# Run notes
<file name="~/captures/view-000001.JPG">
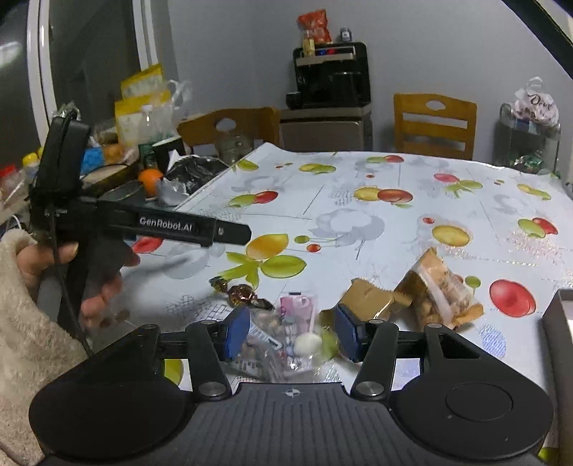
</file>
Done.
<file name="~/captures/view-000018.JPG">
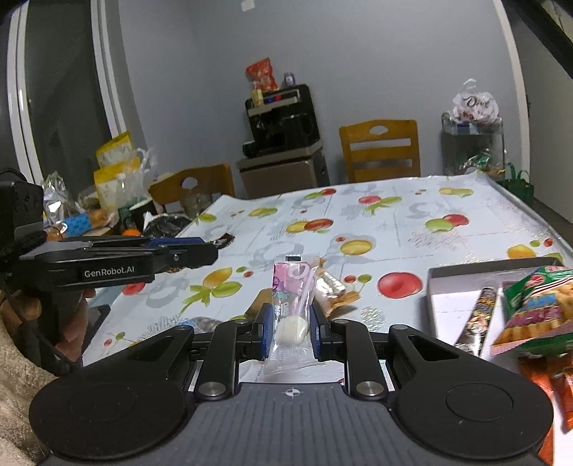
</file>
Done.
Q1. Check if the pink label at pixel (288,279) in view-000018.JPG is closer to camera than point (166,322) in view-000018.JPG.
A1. yep

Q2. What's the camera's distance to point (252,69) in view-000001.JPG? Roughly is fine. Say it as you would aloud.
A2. one hundred forty-one centimetres

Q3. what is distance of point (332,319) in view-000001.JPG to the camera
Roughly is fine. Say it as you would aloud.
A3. twenty-one centimetres

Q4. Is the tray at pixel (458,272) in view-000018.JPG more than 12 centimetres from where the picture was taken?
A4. yep

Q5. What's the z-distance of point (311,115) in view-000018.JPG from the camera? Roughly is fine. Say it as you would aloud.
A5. one hundred thirty-nine centimetres

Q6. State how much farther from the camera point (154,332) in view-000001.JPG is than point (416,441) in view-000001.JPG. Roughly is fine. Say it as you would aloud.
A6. four centimetres

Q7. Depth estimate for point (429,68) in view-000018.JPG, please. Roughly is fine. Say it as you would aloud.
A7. one hundred ten centimetres

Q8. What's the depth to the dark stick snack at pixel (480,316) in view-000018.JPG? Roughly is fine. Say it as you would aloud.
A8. twenty-one centimetres

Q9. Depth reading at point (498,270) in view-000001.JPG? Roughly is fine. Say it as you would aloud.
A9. twenty-four centimetres

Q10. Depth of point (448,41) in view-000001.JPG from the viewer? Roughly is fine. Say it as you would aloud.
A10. eighty-eight centimetres

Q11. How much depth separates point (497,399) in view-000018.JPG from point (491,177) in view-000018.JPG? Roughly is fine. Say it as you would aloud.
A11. one hundred six centimetres

